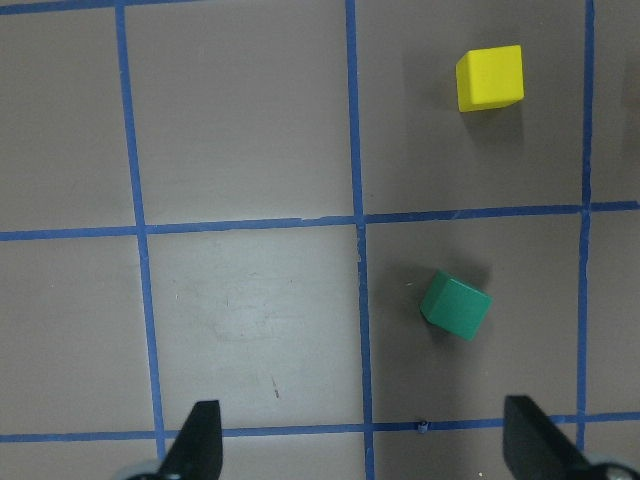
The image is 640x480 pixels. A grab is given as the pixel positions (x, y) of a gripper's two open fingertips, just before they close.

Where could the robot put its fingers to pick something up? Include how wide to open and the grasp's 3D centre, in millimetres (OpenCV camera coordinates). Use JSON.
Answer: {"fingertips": [[483, 125], [496, 36]], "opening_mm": 87, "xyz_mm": [165, -157, 461]}

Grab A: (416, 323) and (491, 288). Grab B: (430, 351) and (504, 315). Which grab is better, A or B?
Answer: A

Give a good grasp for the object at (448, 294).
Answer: [[439, 330], [473, 276]]

